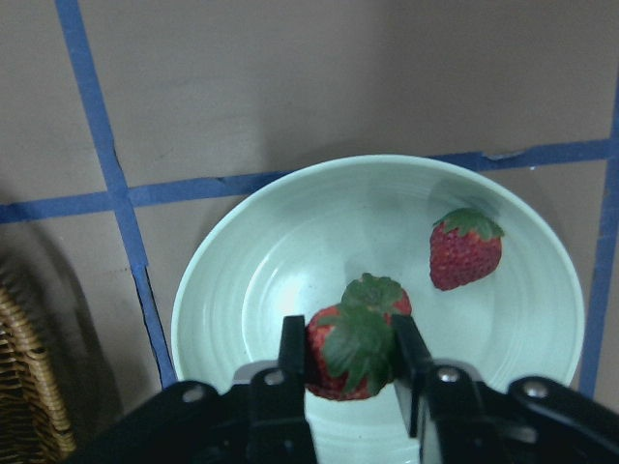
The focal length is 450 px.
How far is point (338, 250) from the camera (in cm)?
22.0
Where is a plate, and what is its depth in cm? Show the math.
Position in the image: (338, 219)
Endpoints: (185, 274), (575, 271)
Span in pixels = sqrt((575 - 185)^2 + (274 - 271)^2) = 390 px
Actual span ≈ 17.3 cm
Depth = focal length * actual span / span in pixels = 450 * 17.3 / 390 = 20.0 cm
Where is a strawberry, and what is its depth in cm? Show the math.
Position in the image: (465, 239)
Endpoints: (465, 208), (467, 282)
Span in pixels = sqrt((467 - 465)^2 + (282 - 208)^2) = 74 px
Actual span ≈ 3.3 cm
Depth = focal length * actual span / span in pixels = 450 * 3.3 / 74 = 20.1 cm
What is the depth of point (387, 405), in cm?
25.6
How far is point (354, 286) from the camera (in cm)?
21.2
